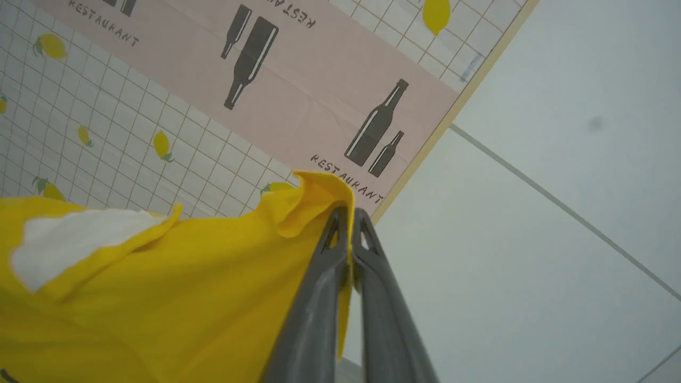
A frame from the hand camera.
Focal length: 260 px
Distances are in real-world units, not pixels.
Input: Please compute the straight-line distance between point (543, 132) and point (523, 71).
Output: 16.4 cm.
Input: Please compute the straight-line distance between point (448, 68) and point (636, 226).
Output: 76.9 cm.
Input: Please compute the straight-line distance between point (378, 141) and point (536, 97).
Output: 45.4 cm.
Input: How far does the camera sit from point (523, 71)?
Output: 63.8 cm.
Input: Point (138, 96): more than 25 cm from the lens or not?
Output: Yes.
